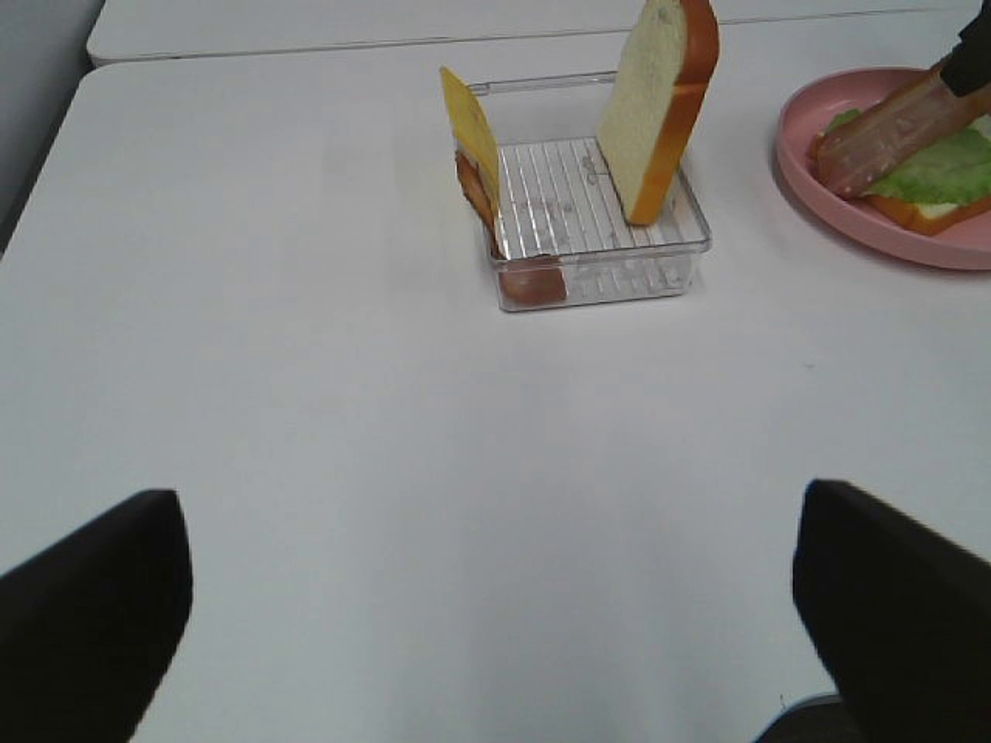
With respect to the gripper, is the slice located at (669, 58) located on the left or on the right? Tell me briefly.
Right, that's it.
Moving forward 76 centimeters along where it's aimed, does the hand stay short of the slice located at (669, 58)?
no
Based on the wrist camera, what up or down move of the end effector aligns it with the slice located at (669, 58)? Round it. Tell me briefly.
Shift 7 centimeters up to line up.
